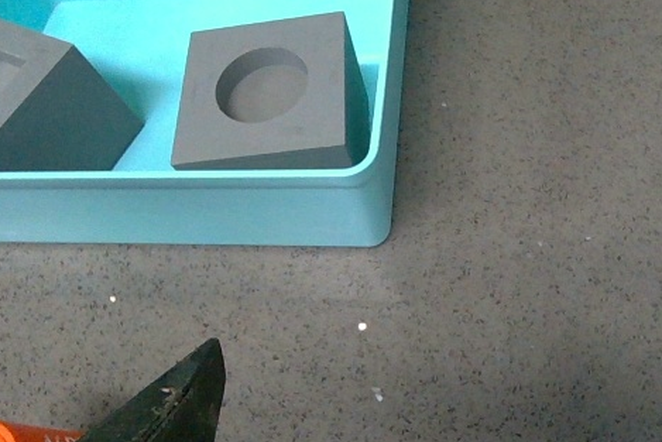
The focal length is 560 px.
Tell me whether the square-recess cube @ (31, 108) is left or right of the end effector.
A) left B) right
A

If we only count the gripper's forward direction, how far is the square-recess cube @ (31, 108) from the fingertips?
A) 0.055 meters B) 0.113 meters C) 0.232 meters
C

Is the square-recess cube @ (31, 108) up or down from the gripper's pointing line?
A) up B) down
B

